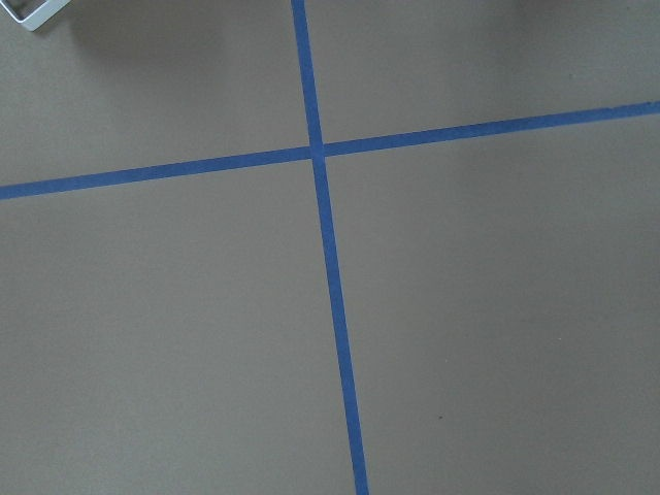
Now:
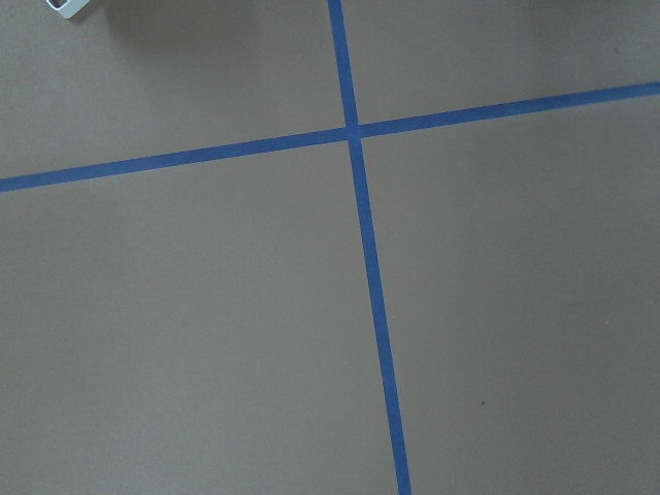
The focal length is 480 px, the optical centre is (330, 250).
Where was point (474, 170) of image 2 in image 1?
[435, 190]
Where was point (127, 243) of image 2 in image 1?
[88, 258]
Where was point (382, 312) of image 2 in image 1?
[343, 329]
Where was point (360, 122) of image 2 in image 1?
[324, 141]
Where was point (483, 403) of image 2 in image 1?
[442, 418]
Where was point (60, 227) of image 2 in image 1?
[19, 241]
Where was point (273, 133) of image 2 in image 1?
[238, 150]
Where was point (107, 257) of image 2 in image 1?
[68, 272]
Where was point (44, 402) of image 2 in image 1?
[1, 419]
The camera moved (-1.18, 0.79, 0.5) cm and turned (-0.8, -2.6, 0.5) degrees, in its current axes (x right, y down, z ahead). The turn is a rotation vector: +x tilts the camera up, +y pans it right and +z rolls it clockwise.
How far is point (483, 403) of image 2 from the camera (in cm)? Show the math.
In image 1: (442, 418)
Lens distortion: small
Without the rotation = (442, 418) rotated by (0.8, 2.6, -0.5) degrees = (466, 411)
Parallax in x = 466 - 483 = -17 px
Pixels from centre = 466 - 330 = 136 px
Depth = (focal length * move right - pixels from centre * move ahead) / parallax = (480 * (-1.18) - 136 * 0.5) / (-17) = (-566.4 - 68) / (-17) = -634.4 / (-17) = 37.3 cm
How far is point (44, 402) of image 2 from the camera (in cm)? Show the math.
In image 1: (1, 419)
Lens distortion: small
Without the rotation = (1, 419) rotated by (0.8, 2.6, -0.5) degrees = (35, 409)
Parallax in x = 35 - 44 = -9 px, too small to triangulate
Depth ≈ 37.2 cm
